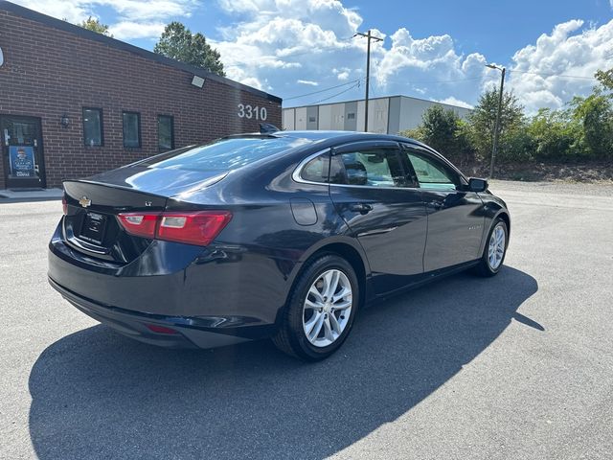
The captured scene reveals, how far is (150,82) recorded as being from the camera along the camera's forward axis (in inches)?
617

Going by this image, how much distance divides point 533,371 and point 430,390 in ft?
2.67

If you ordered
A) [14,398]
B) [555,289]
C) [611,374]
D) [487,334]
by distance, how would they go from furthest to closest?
[555,289] > [487,334] > [611,374] > [14,398]

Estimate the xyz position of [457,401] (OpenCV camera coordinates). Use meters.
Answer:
(0.90, 1.02, 2.72)

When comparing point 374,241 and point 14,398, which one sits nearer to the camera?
point 14,398

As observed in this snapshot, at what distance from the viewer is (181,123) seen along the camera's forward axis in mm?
16844

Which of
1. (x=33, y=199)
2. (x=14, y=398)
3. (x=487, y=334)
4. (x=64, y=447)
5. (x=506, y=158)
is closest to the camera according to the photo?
(x=64, y=447)

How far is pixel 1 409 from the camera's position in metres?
2.48

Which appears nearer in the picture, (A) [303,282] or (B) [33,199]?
(A) [303,282]

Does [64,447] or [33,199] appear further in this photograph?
[33,199]

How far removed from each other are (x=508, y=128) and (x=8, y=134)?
2647 cm

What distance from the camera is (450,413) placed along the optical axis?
102 inches

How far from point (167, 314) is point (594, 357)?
119 inches

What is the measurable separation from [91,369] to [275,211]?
1.58 metres

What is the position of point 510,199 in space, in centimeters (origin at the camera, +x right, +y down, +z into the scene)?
(666, -99, 1494)

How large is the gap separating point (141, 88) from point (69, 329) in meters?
13.7

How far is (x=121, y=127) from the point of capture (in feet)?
49.9

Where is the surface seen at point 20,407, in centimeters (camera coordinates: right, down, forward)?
(-157, 97, 250)

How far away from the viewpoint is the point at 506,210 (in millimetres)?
5363

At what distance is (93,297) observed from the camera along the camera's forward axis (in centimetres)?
271

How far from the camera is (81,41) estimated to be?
14.0 m

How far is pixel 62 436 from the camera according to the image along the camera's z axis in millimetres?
2268

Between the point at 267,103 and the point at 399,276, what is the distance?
677 inches
